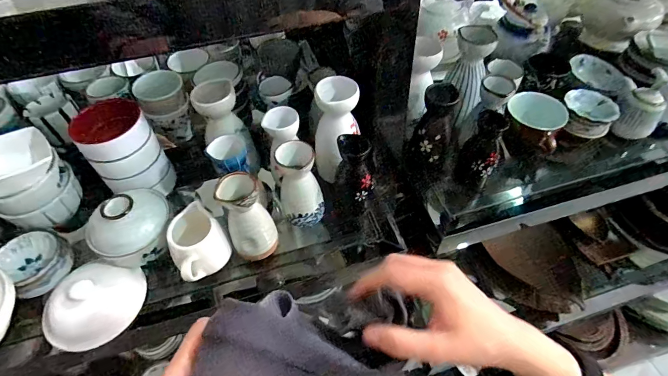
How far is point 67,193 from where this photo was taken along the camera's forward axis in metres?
0.543

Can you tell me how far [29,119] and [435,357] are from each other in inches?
25.28

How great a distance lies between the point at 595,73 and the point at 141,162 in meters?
0.829

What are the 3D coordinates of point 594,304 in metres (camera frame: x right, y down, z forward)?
(0.928, 0.415, 1.321)

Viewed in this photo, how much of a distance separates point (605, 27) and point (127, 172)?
94.4 cm

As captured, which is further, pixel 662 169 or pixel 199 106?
pixel 662 169

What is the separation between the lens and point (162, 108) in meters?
0.623

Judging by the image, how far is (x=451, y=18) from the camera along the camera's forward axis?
2.433ft

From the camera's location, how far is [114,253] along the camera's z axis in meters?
0.466

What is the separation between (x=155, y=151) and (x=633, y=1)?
3.001 feet

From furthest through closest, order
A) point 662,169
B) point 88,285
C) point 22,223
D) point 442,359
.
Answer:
point 662,169 → point 22,223 → point 88,285 → point 442,359

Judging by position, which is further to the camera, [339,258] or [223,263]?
[339,258]

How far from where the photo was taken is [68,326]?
0.449 metres

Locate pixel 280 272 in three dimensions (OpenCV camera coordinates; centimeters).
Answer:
(-9.1, 14.4, 63.7)

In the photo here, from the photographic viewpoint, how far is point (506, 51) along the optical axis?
776mm

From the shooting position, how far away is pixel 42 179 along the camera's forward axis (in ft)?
1.648

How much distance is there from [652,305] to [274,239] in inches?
54.51

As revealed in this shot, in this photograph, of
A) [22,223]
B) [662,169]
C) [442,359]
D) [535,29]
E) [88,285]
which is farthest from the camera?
[662,169]

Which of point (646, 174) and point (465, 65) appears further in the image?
point (646, 174)

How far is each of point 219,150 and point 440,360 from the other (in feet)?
1.183

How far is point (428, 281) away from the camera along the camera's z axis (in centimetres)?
29.1

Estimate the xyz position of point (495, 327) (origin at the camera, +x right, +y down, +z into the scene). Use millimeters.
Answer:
(122, 105, 280)

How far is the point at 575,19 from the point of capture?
2.640ft
